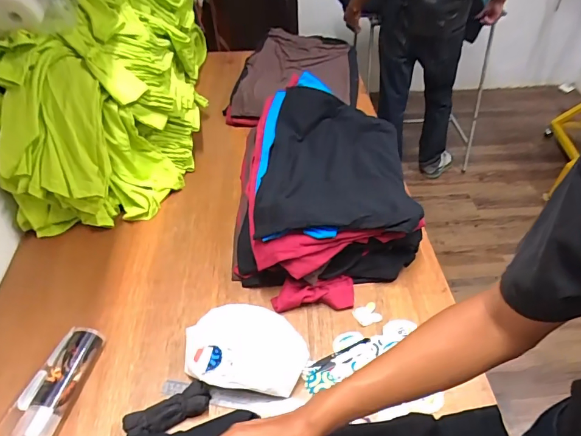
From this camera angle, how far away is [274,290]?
814 millimetres

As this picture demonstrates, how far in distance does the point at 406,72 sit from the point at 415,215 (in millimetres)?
1517

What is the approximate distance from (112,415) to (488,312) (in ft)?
1.933

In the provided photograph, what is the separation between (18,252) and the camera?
0.906 m

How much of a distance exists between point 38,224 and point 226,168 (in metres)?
0.441

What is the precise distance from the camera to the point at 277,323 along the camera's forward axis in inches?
28.05

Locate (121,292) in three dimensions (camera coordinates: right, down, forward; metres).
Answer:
(-0.329, 0.149, 0.818)

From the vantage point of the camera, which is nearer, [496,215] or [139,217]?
[139,217]

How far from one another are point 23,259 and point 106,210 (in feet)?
0.619

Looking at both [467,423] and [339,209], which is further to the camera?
[339,209]

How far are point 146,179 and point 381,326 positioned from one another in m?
0.641

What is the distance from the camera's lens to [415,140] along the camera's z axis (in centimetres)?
251.0

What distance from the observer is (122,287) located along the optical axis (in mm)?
835

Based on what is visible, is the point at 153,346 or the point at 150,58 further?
the point at 150,58

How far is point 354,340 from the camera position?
0.731m

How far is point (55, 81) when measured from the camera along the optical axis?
851 mm

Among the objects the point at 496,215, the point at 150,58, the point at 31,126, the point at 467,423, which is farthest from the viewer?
the point at 496,215

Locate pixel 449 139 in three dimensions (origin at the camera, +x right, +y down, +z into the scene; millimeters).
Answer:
(999, -485, 2527)

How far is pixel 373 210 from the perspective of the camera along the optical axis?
2.515 ft

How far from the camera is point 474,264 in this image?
1.860 m

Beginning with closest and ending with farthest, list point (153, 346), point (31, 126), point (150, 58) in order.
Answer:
1. point (153, 346)
2. point (31, 126)
3. point (150, 58)

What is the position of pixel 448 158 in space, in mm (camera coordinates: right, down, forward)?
(989, -365, 2522)

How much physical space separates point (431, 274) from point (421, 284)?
1.50 inches
